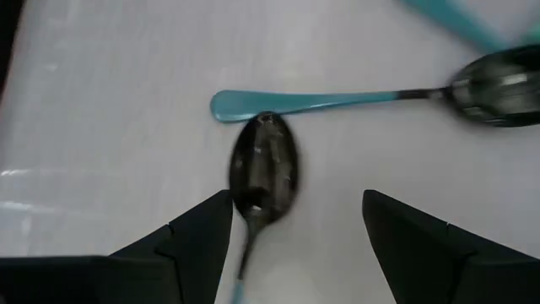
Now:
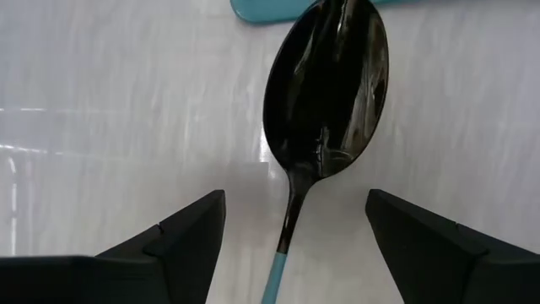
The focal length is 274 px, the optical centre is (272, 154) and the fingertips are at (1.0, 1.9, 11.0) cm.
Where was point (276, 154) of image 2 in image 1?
[237, 206]
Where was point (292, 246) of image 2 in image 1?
[250, 277]
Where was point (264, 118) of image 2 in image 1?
[228, 178]
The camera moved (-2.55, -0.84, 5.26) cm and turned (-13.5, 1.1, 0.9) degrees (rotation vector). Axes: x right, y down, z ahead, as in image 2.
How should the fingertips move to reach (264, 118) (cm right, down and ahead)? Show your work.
Match in image 1: (228, 178)
Lens distortion: small
Without the rotation = (228, 178) rotated by (13.5, -1.1, -0.9) degrees = (222, 114)
Parallax in x = 222 − 264 = -42 px
Pixels from centre = 222 − 272 = -50 px
Depth = (focal length × move right − pixels from centre × move ahead) / parallax = (274 × (-2.55) − (-50) × 5.26) / (-42) = (-698.7 − (-263)) / (-42) = -435.7 / (-42) = 10.4 cm
Right of the camera = (x − centre x) × depth / focal length = (264 − 272) × 10.4 / 274 = -0.3 cm
Down from the camera = (y − centre y) × depth / focal length = (118 − 154) × 10.4 / 274 = -1.4 cm
Offset = (right, down, depth) − fingertips = (-0.3, -1.4, 10.4) − (1.0, 1.9, 11.0) = (-1.3, -3.3, -0.6) cm
If I closed now, would that point be between the fingertips? no
